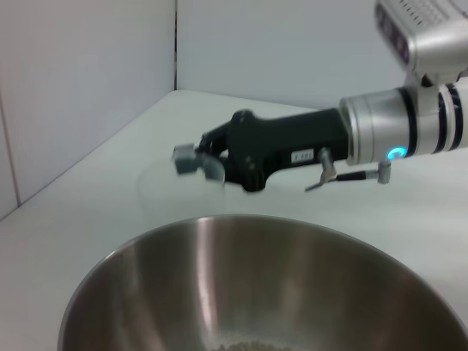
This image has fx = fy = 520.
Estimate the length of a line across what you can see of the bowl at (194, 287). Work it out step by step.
Real size ~ 21.7 cm
Opposite edges: (65, 314), (454, 314)
Size in pixels = 454 - 65 = 389 px
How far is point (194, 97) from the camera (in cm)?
81.7
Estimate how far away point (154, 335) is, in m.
0.361
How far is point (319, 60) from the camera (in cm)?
75.0
